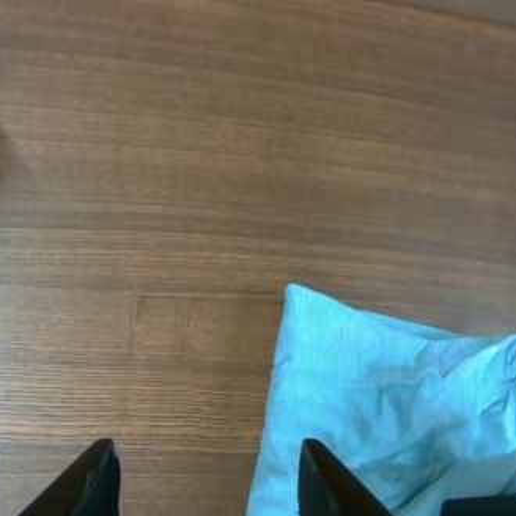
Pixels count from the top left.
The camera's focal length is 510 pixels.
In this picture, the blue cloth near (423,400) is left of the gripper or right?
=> Looks like right.
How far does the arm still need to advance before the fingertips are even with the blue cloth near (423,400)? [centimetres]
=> About 18.9 cm.
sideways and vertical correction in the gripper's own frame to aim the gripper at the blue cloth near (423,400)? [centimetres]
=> Move 13.5 cm to the right and 13.7 cm down.
